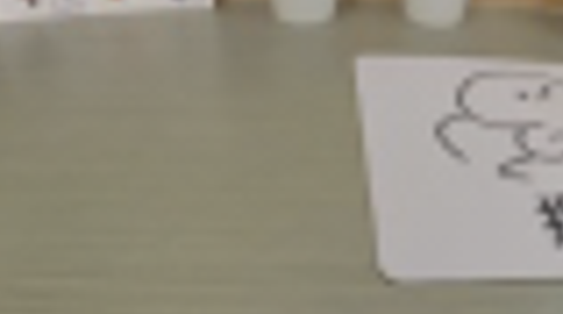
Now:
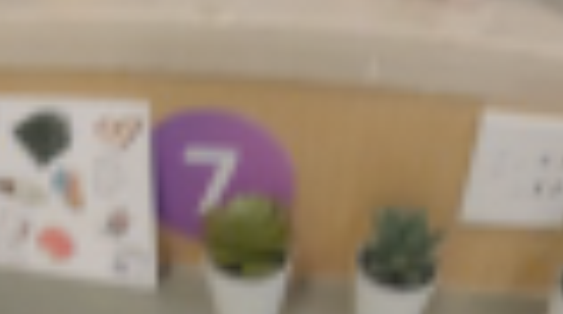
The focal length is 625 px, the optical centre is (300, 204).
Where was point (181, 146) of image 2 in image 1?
out of view
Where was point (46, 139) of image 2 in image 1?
out of view
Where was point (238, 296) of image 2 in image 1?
out of view
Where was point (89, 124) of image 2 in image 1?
out of view
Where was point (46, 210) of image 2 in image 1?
out of view
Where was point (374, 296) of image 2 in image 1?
out of view
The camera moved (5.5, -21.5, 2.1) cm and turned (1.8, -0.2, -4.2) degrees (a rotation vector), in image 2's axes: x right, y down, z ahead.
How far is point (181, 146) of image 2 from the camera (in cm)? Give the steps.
Same point in image 1: out of view, so can't triangulate
Estimated depth: about 43.1 cm
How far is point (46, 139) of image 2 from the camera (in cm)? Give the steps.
Same point in image 1: out of view, so can't triangulate
Estimated depth: about 42.9 cm
